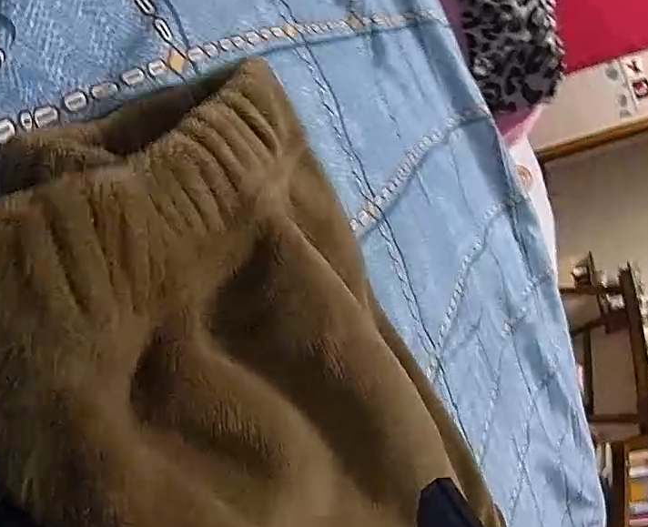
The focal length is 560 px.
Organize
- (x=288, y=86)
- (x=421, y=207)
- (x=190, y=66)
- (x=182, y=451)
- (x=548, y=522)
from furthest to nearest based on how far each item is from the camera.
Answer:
1. (x=548, y=522)
2. (x=421, y=207)
3. (x=288, y=86)
4. (x=190, y=66)
5. (x=182, y=451)

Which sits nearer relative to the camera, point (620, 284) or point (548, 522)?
point (548, 522)

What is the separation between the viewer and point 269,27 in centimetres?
32.5

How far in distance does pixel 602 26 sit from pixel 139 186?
3.719 meters

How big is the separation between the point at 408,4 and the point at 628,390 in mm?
3185

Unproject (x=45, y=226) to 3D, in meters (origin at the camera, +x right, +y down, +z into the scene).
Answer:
(-0.051, -0.008, 0.095)

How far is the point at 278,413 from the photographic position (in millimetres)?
152

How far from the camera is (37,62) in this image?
17.5 centimetres

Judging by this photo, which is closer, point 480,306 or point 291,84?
point 291,84

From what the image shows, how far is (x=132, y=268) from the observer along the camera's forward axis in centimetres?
11.2

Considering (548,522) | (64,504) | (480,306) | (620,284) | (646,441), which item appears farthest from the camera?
(620,284)

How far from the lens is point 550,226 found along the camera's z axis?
2606 mm

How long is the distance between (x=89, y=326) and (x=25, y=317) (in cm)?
1.4

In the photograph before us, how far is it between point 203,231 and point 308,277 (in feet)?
0.138

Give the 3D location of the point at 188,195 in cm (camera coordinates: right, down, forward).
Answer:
(-3.3, -1.7, 13.7)

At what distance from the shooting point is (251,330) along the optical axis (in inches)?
6.33

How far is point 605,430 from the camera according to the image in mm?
2739

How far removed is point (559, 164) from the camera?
584.9 centimetres

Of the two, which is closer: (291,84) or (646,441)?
(291,84)

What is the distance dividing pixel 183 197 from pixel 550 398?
793 millimetres

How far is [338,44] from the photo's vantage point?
1.356 feet

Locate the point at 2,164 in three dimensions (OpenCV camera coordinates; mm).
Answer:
(-83, -29, 129)

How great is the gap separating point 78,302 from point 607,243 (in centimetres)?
487.1
